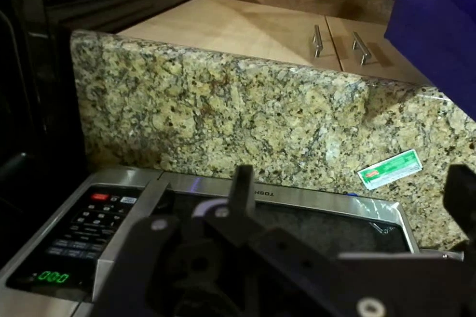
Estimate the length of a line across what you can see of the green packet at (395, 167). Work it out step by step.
Physical span ≈ 9.5 cm
Opposite edges: (362, 181), (418, 158)
Apparent span = √((418 − 362)² + (181 − 158)²) = 61 px
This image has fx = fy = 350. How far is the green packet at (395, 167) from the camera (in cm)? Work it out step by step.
Distance from the camera = focal length × physical span ÷ apparent span = 350 × 9.5 ÷ 61 = 54.5 cm
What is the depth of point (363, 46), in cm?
80.8
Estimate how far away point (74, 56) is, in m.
0.503
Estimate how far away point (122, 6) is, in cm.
65.4
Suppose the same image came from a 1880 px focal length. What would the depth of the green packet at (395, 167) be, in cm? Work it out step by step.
Distance from the camera = focal length × physical span ÷ apparent span = 1880 × 9.5 ÷ 61 = 292.8 cm
